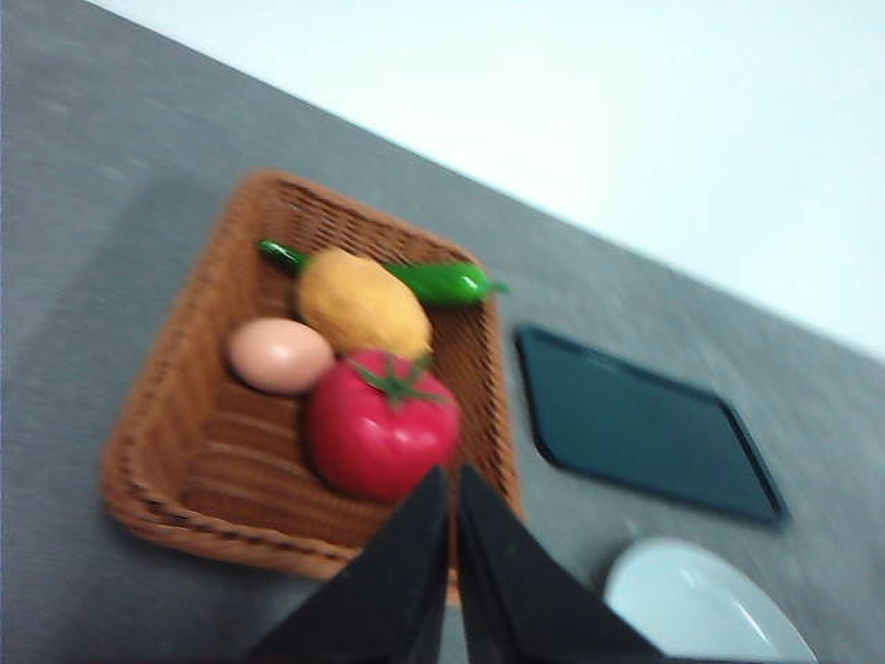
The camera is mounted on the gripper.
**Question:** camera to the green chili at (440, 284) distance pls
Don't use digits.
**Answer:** four hundred fifty-three millimetres

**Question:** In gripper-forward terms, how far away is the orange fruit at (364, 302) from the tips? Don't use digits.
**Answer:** two hundred sixty-seven millimetres

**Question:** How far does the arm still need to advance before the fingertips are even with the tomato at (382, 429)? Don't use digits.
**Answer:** one hundred sixty-eight millimetres

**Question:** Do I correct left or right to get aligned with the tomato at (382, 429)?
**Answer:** left

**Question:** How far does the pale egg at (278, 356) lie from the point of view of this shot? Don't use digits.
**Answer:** three hundred fifty-two millimetres

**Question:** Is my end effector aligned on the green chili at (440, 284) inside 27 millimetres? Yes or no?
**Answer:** no

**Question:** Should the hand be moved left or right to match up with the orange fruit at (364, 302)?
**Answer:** left

